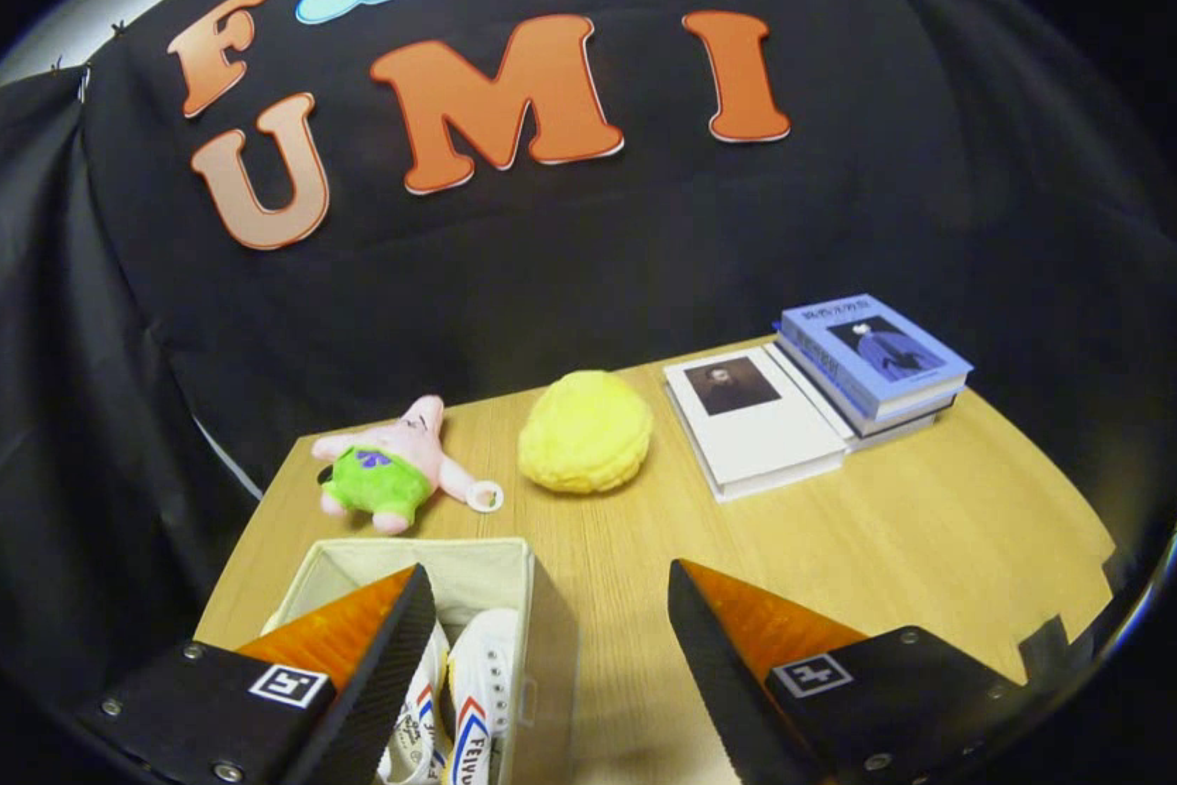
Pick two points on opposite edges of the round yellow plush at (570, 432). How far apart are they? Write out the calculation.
True span ≈ 14.9 cm
Edge pixels: (520, 432), (652, 432)
Span in pixels = 652 − 520 = 132 px
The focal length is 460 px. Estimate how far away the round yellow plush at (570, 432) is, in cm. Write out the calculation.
Depth = focal length × true span ÷ span in pixels = 460 × 14.9 ÷ 132 = 51.9 cm
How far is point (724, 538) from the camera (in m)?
0.429
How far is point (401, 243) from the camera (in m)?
0.721
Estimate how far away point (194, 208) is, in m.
0.652
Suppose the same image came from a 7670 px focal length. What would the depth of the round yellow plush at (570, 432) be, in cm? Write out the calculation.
Depth = focal length × true span ÷ span in pixels = 7670 × 14.9 ÷ 132 = 865.8 cm
